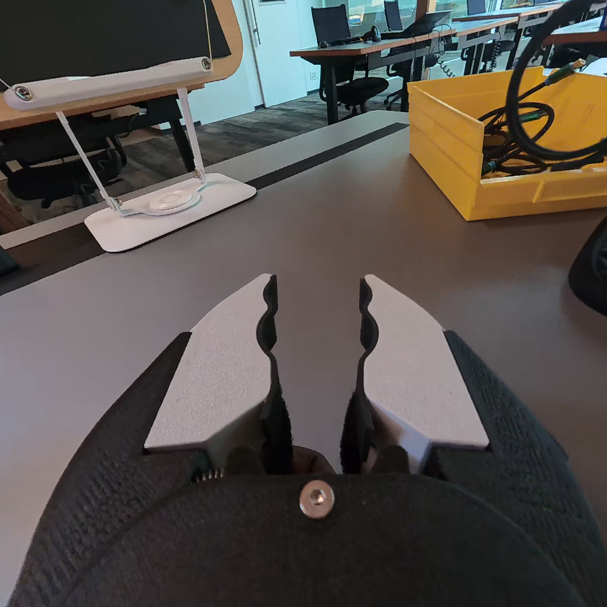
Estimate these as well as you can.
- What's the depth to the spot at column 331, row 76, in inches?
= 86.7
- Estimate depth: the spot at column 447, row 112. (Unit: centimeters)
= 31.8
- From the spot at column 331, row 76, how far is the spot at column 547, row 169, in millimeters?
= 2425
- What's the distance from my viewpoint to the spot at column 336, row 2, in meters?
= 4.312
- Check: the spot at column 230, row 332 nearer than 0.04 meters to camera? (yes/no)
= No
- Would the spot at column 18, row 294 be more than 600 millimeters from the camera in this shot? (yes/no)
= No
